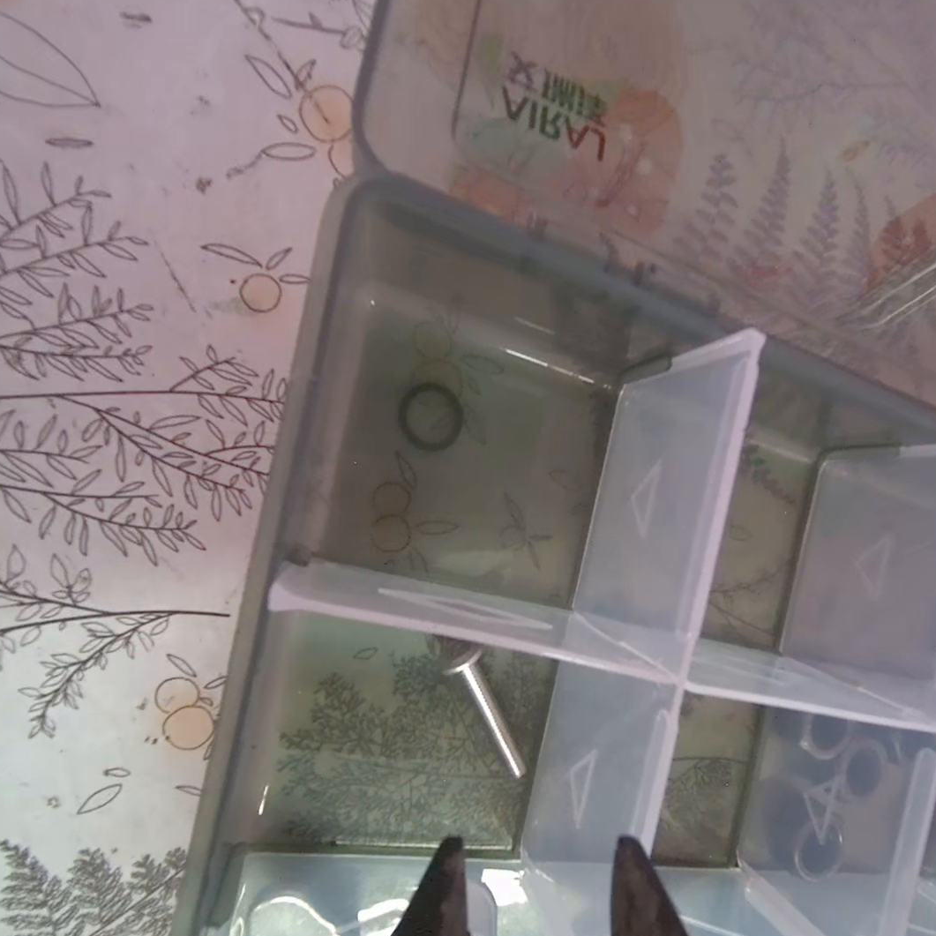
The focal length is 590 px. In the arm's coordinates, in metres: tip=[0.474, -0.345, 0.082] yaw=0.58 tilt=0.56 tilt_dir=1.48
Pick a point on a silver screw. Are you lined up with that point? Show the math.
Silver screw: at (464, 664)
Going straight down, the gripper lands at: (465, 727)
Error right in the picture ≈ 0.000 m
Error up in the picture ≈ 0.015 m
Picture right, in the arm's axes = (cos(yaw), sin(yaw)) = (cos(0.58), sin(0.58)) = (0.836, 0.548)
Picture up, in the arm's axes = (-sin(yaw), cos(yaw)) = (-0.548, 0.836)
Move = error right · picture right + error up · picture up = 0.000 · (0.836, 0.548) + 0.015 · (-0.548, 0.836) = (-0.008, 0.013) m
New position = tip + move = (0.474, -0.345) + (-0.008, 0.013) = (0.466, -0.332) m
Length of the move = √((-0.008)² + 0.013²) = 0.015 m
Lined up (within 0.02 m)? 0.015 < 0.02, so yes
